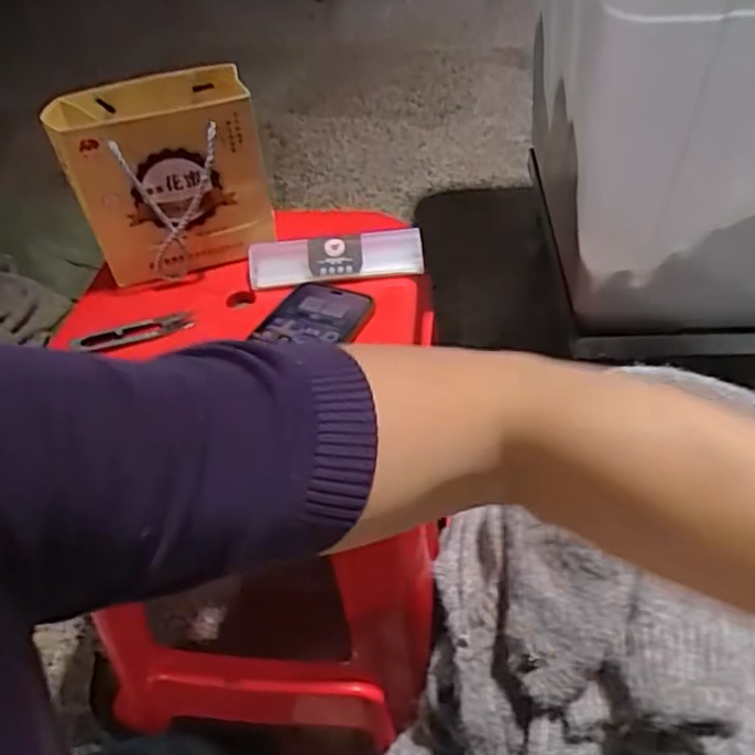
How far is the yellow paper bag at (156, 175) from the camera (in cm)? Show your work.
Opposite edges: (64, 174), (258, 133)
Actual size ~ 17.7 cm
Size in the image = sqrt((258 - 64)**2 + (174 - 133)**2) = 198 px
Focal length ~ 700 px
Distance = focal length * actual size / size in the image = 700 * 17.7 / 198 = 62.6 cm
